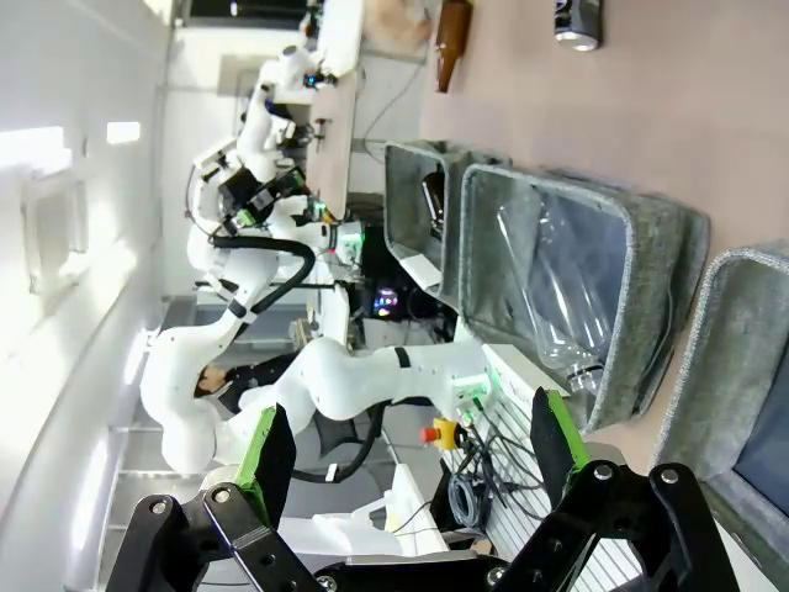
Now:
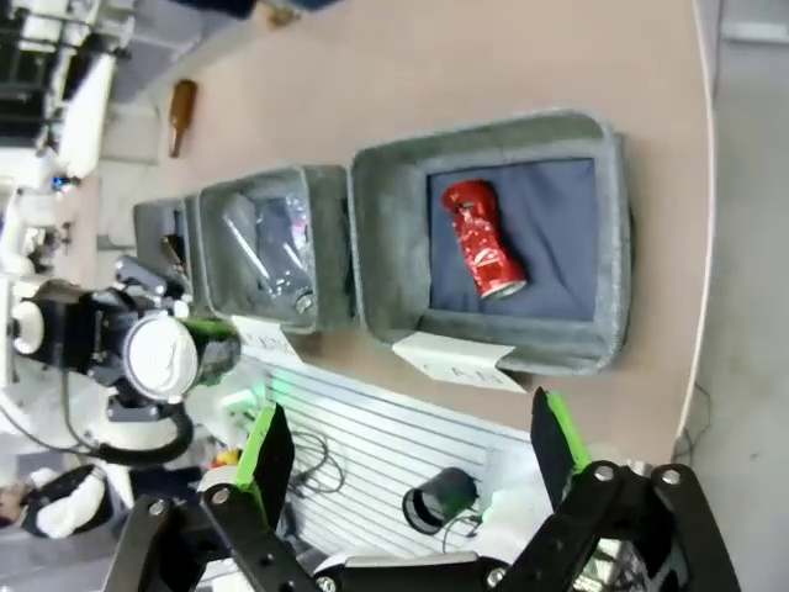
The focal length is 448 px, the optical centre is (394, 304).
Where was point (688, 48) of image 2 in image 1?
out of view
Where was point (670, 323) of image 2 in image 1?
out of view
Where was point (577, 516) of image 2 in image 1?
on the gripper
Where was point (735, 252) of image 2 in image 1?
out of view
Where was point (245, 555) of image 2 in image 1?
on the gripper
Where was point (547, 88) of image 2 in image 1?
out of view
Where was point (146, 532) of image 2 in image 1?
on the gripper
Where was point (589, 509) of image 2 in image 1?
on the gripper
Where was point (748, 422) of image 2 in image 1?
out of view
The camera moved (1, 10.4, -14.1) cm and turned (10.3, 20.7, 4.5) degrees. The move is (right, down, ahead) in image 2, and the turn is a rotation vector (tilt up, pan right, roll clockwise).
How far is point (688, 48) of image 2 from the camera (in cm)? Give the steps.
Same point in image 1: out of view, so can't triangulate
Estimated depth ≈ 30.1 cm
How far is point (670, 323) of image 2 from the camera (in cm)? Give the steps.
Same point in image 1: out of view, so can't triangulate
Estimated depth ≈ 34.3 cm
